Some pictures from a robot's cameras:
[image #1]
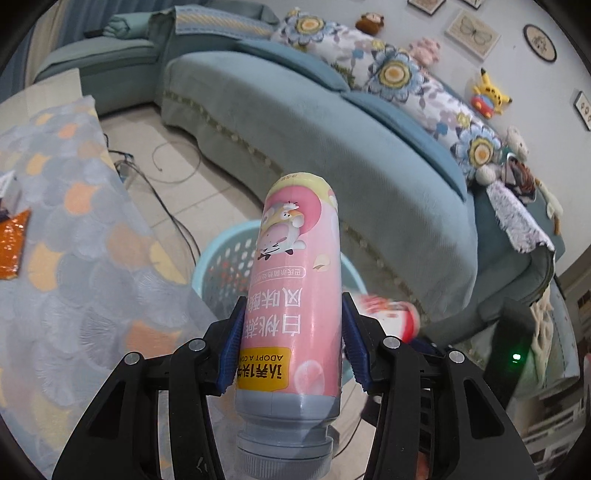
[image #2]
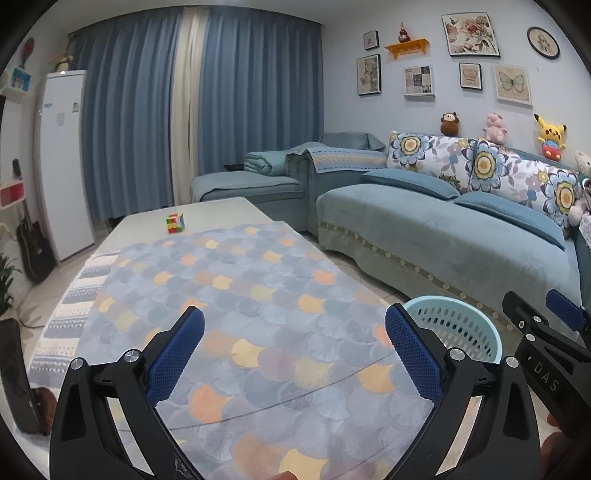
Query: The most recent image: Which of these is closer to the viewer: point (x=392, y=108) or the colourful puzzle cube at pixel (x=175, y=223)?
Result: colourful puzzle cube at pixel (x=175, y=223)
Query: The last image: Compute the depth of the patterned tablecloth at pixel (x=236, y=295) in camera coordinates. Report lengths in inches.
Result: 15.8
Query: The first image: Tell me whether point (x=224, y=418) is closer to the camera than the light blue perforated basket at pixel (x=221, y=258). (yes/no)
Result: Yes
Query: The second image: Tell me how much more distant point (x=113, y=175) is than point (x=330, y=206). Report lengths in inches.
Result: 11.4
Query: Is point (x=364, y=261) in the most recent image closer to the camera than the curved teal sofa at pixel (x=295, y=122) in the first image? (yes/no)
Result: No
